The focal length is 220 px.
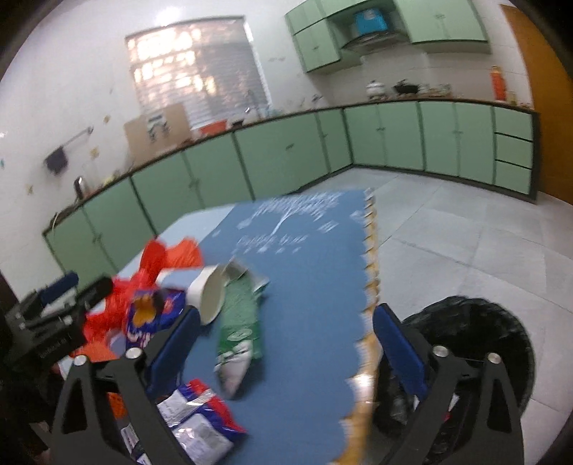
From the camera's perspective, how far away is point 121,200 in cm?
125.4

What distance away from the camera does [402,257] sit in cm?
99.1

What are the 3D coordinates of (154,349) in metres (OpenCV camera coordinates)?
(-0.052, 0.041, 0.067)

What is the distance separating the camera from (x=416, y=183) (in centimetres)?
173.4

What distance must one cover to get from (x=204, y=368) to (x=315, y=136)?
7.511ft

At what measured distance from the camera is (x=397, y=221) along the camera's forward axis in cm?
128.0

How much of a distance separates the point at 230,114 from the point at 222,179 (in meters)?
0.941

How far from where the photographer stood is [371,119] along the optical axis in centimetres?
195.7

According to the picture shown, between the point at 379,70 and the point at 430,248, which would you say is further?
the point at 379,70

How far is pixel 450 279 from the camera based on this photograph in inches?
30.34

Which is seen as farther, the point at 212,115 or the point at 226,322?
the point at 212,115

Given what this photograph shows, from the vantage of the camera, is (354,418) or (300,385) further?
(300,385)

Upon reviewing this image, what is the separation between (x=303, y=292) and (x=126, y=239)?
1659 millimetres

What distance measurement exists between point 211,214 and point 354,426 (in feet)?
1.892

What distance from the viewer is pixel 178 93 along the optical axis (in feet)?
5.354

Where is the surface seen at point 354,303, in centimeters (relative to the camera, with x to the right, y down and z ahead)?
(7.1, 6.3, 22.1)

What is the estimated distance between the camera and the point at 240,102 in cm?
203.9
